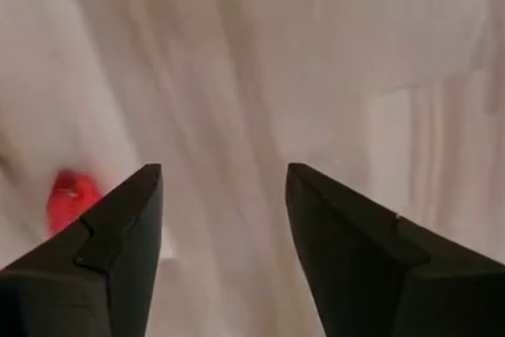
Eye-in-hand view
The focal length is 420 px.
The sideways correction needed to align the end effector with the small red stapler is 2.3 inches left.
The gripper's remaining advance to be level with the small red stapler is 1.6 inches.
